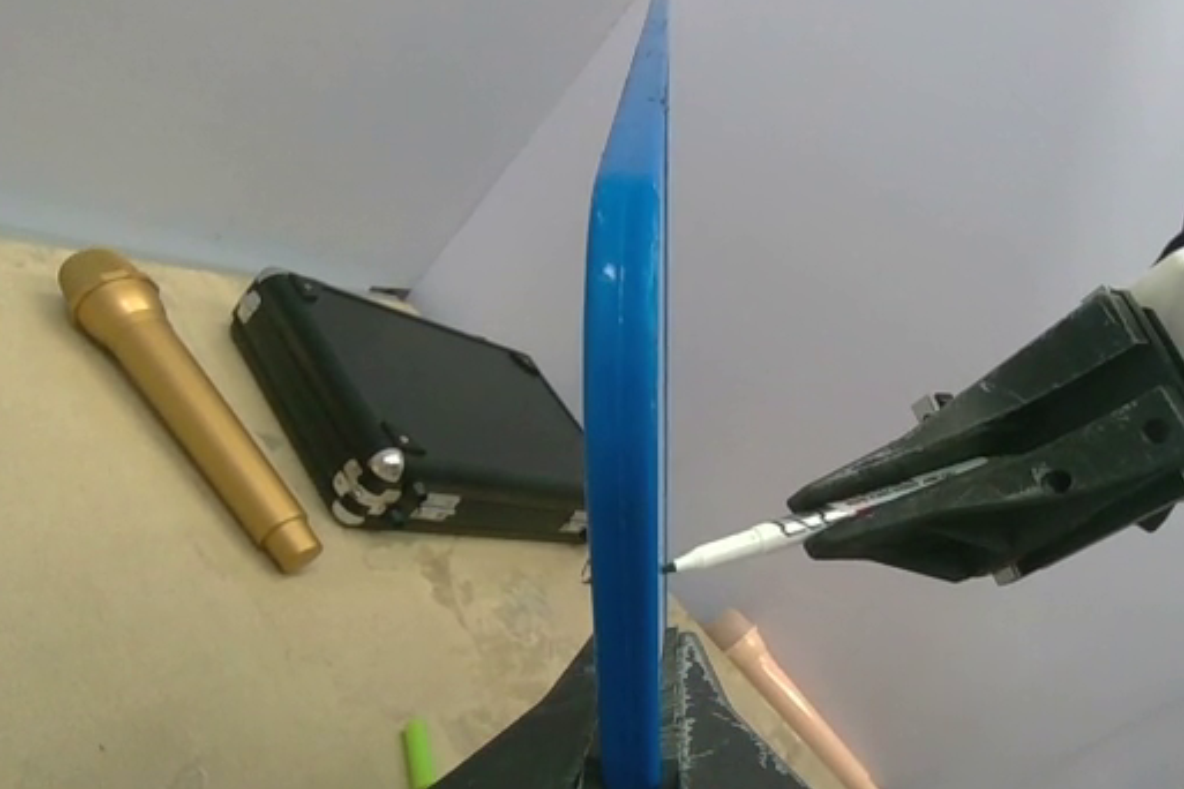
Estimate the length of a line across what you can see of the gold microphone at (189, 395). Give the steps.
Physical size ≈ 23.1 cm
Edge pixels: (75, 255), (318, 552)
Size in the image = √((318 - 75)² + (552 - 255)²) = 384 px
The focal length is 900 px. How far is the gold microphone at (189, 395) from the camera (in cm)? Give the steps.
Distance = focal length · physical size / size in the image = 900 · 23.1 / 384 = 54.1 cm
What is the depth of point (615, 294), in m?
0.072
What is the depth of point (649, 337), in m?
0.073
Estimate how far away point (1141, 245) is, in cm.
76.7
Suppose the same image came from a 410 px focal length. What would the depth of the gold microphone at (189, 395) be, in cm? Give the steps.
Distance = focal length · physical size / size in the image = 410 · 23.1 / 384 = 24.7 cm
